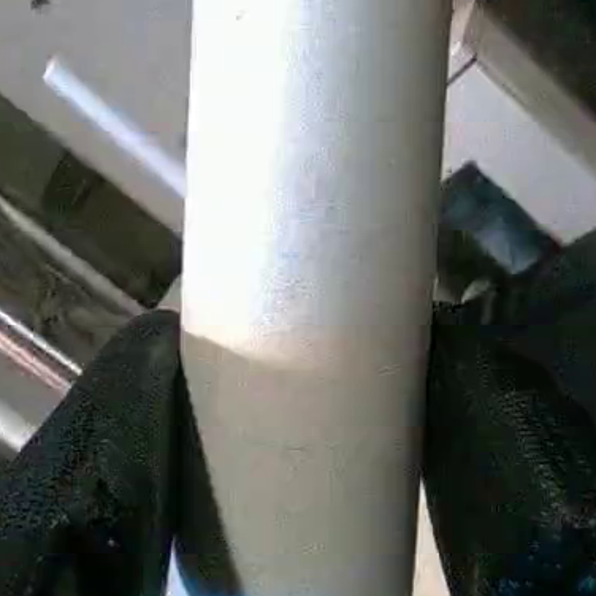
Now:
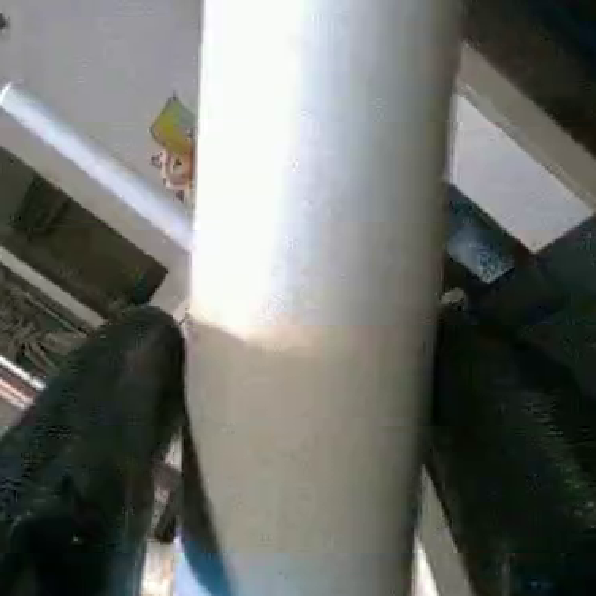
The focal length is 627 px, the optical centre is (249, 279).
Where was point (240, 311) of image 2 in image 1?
moved
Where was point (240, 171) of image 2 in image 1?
moved
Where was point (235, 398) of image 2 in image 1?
moved
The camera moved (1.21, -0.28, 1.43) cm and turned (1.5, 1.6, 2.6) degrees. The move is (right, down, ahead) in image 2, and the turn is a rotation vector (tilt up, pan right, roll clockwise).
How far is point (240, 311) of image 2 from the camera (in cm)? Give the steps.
Same point in image 1: it moved, so can't triangulate
Depth ≈ 8.4 cm
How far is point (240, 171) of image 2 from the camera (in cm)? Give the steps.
Same point in image 1: it moved, so can't triangulate
Depth ≈ 8.4 cm
